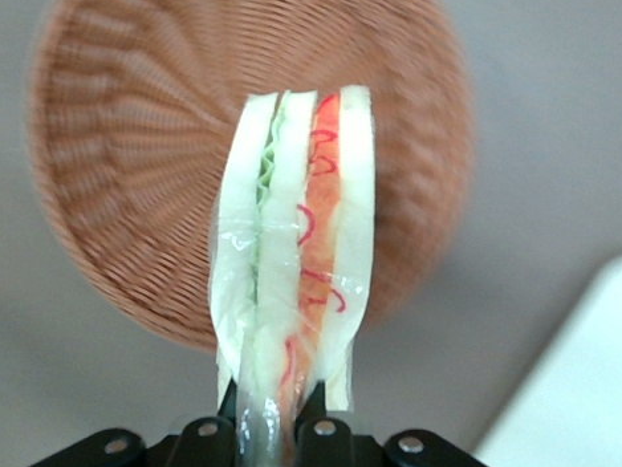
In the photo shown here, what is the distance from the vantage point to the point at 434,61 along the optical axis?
0.299 meters

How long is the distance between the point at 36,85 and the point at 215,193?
0.138 metres

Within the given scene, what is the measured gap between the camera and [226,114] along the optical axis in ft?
1.213

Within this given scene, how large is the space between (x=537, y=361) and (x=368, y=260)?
0.285 m

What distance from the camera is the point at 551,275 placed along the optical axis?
14.44 inches

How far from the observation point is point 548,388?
0.382m

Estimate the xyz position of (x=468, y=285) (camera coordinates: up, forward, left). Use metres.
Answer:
(-0.039, 0.378, -0.117)

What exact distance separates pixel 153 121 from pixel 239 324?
0.273 metres

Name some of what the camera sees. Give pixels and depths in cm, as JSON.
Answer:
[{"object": "basket", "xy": [131, 96], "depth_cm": 37.6}, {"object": "sandwich", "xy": [297, 230], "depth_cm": 15.7}]

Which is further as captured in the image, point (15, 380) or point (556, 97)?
point (15, 380)

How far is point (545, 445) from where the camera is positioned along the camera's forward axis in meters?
0.391

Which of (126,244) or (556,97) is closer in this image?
(556,97)

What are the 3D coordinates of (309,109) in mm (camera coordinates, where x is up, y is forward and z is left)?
(44, 181, 0)

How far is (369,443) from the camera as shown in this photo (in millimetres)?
119

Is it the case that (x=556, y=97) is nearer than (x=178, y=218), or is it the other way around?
(x=556, y=97)

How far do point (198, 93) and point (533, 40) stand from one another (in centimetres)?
23.4

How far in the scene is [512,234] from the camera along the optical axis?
1.198 feet

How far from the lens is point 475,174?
0.360m
